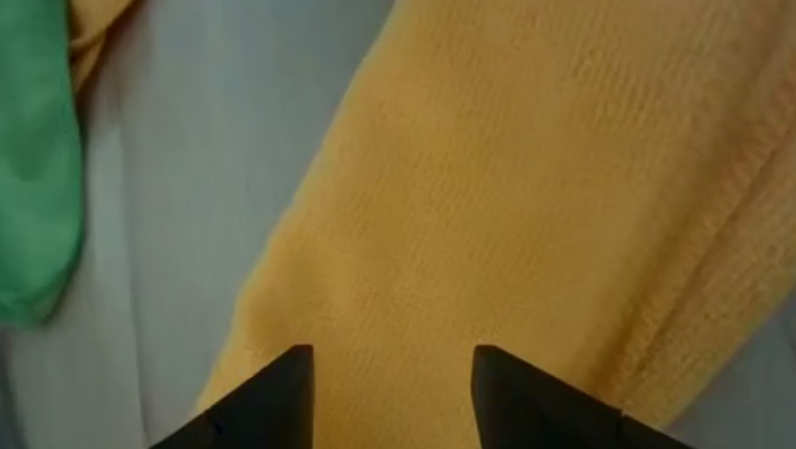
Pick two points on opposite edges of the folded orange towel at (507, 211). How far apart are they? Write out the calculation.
Real span ~ 10.5 cm
Edge pixels: (355, 76), (705, 387)
Span in the image = sqrt((705 - 355)**2 + (387 - 76)**2) = 468 px
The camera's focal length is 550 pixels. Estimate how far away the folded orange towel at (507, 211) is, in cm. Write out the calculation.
Distance = focal length * real span / span in the image = 550 * 10.5 / 468 = 12.3 cm
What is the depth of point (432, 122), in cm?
12.7
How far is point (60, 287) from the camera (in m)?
0.208
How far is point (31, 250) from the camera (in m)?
0.211
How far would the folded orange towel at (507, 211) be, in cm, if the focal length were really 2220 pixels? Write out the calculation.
Distance = focal length * real span / span in the image = 2220 * 10.5 / 468 = 49.8 cm
